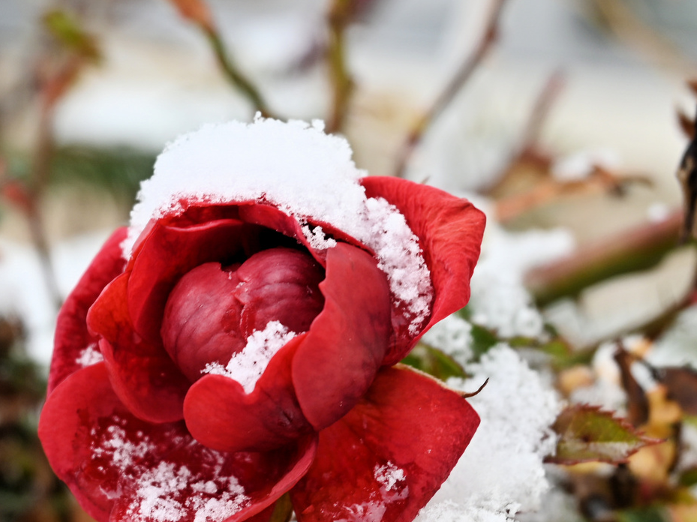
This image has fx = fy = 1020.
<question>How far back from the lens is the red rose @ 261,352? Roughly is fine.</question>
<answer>6 inches</answer>
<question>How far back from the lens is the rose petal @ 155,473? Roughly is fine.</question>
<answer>6 inches</answer>
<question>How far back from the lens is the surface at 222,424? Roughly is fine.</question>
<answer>5 inches</answer>
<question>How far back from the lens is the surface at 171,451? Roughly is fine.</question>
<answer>6 inches</answer>
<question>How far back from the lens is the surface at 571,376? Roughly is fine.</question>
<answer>8 inches</answer>
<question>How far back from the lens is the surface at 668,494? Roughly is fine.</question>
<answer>8 inches</answer>
